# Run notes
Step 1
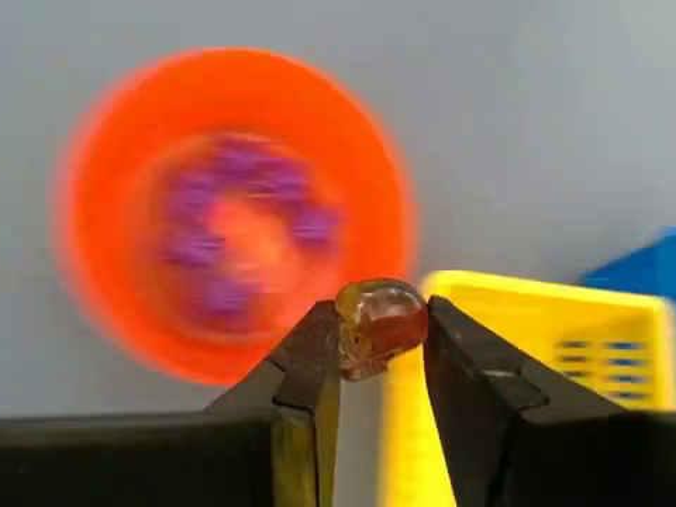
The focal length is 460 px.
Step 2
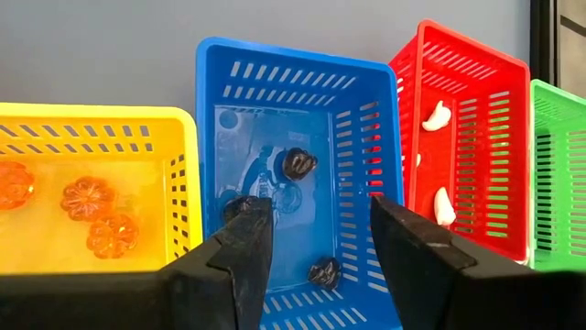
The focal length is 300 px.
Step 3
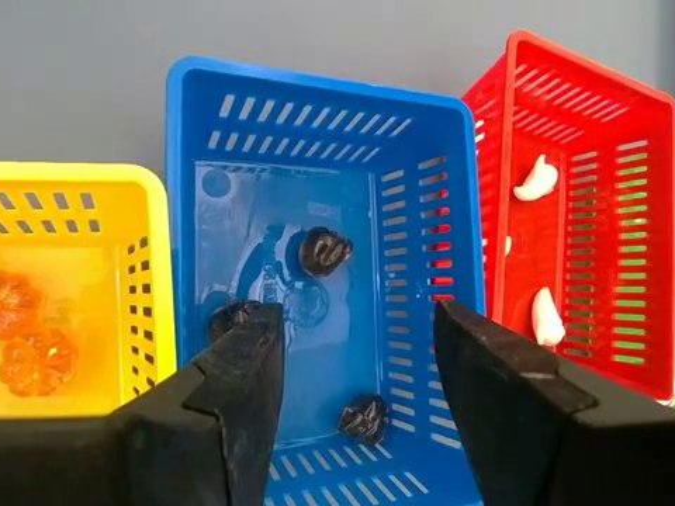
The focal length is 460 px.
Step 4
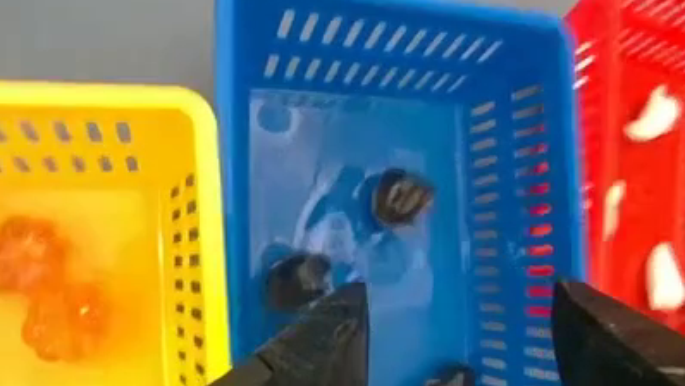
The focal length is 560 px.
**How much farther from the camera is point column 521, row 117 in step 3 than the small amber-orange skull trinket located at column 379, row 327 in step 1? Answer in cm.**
14.9 cm

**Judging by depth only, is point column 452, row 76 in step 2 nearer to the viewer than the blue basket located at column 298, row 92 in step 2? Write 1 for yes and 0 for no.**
0

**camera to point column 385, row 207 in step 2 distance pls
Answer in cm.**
9.3 cm

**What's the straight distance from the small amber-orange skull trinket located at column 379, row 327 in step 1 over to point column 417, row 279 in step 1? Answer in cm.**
12.5 cm

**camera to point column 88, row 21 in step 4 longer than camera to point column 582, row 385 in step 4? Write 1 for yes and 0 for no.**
1

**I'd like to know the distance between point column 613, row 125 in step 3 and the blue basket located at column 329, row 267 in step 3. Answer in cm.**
17.5 cm

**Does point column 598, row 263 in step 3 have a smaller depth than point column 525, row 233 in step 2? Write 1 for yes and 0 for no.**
0

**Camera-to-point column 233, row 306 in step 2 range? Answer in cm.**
6.1 cm

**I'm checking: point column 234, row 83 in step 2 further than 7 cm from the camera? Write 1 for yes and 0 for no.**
1

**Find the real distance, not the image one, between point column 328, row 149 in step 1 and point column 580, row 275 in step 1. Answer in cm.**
15.9 cm

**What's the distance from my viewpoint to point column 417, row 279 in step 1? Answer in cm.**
21.9 cm

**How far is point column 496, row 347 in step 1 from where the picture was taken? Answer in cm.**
7.9 cm

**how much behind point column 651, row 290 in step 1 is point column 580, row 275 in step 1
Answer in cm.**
4.9 cm

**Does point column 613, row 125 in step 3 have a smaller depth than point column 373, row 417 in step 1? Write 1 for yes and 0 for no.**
0

